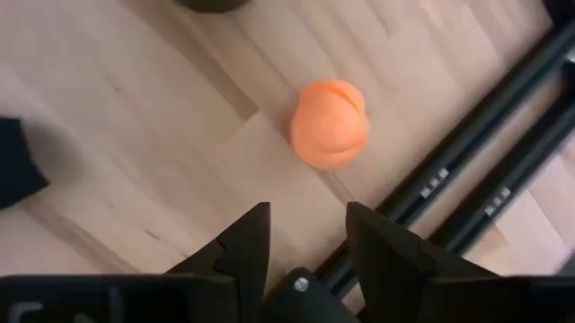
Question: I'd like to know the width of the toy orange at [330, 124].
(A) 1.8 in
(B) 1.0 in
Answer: (A)

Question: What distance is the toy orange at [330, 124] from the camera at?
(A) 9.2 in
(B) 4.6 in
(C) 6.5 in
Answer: (C)

